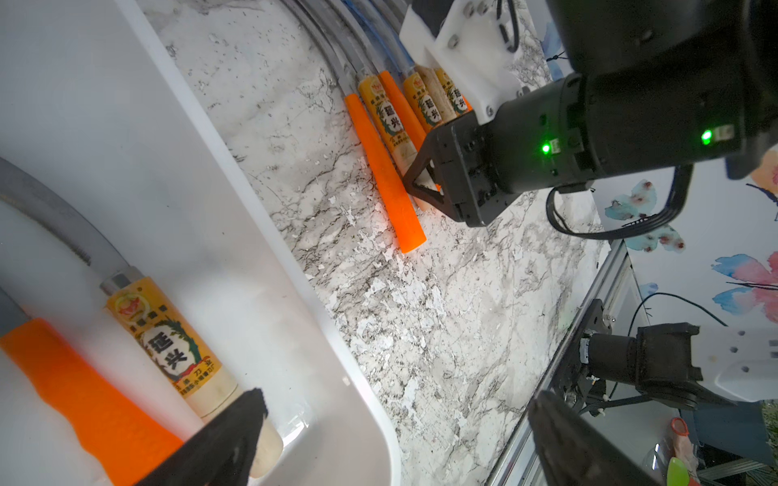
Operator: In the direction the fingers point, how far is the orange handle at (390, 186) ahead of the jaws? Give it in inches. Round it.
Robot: 7 in along the approach axis.
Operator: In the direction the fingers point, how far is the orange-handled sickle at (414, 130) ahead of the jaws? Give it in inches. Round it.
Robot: 9 in along the approach axis.
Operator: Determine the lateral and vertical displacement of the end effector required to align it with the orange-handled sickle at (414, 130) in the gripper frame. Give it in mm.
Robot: Go 24 mm to the right and 62 mm up.
